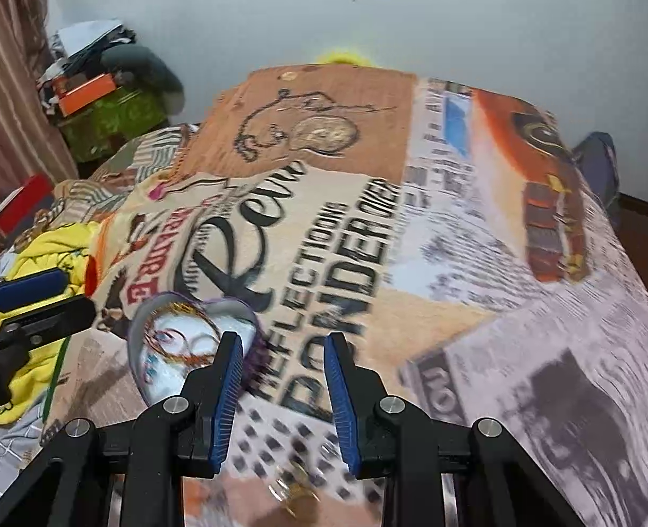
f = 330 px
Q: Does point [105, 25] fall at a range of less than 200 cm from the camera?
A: Yes
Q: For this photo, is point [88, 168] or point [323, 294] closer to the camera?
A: Point [323, 294]
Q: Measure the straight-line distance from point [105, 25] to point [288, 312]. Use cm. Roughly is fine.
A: 179 cm
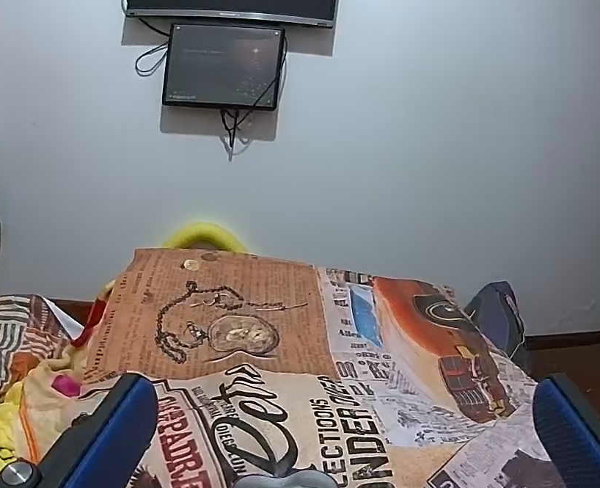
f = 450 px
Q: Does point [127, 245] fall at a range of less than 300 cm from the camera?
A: Yes
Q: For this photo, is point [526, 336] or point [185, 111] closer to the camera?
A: Point [185, 111]
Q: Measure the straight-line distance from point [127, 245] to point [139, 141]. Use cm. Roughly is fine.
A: 39 cm
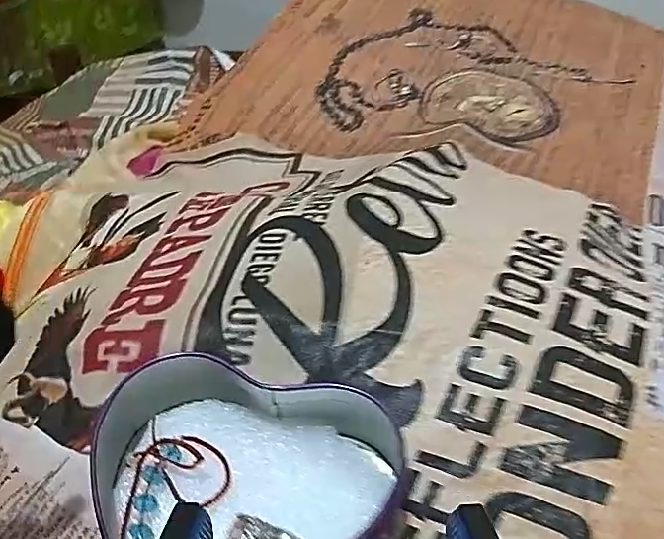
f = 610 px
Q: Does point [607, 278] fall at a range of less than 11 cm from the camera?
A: No
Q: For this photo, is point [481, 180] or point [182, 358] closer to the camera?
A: Point [182, 358]
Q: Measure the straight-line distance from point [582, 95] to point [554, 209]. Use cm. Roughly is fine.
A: 26 cm
